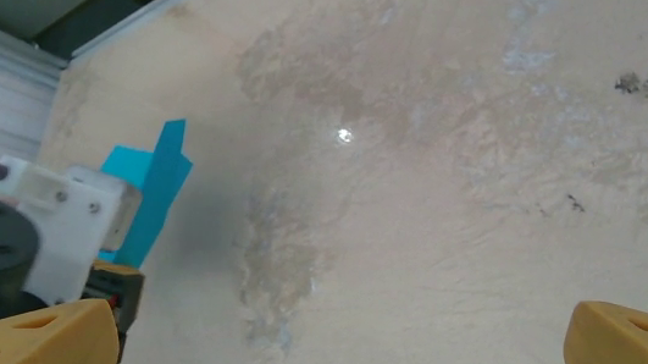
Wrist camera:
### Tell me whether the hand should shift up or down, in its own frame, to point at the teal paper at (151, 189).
down

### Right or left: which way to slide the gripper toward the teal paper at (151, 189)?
left

